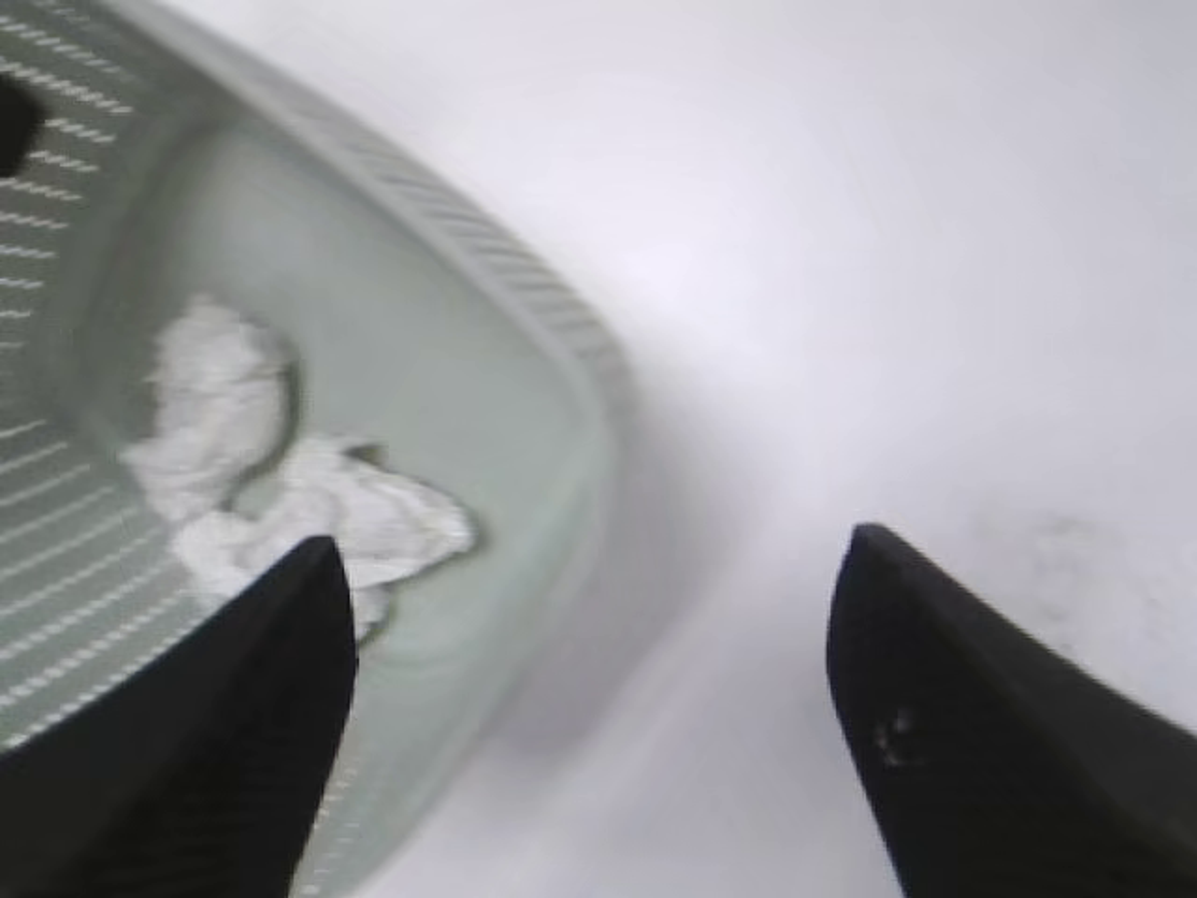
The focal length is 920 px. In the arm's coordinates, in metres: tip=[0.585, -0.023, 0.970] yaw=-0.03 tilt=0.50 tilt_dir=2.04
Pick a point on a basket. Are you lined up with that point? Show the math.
Basket: pixel (184, 173)
Spot straight below the gripper: (726, 493)
Offset right in the picture ≈ -0.182 m
Offset up in the picture ≈ 0.111 m
Picture right, in the arm's axes = (cos(yaw), sin(yaw)) = (cos(-0.03), sin(-0.03)) = (1.000, -0.030)
Picture up, in the arm's axes = (-sin(yaw), cos(yaw)) = (0.030, 1.000)
Move = offset right × picture right + offset up × picture up = -0.182 × (1.000, -0.030) + 0.111 × (0.030, 1.000) = (-0.179, 0.116) m
New position = tip + move = (0.585, -0.023) + (-0.179, 0.116) = (0.406, 0.093) m
Length of the move = √((-0.179)² + 0.116²) = 0.213 m
Lined up (within 0.02 m)? 0.213 ≥ 0.02, so no
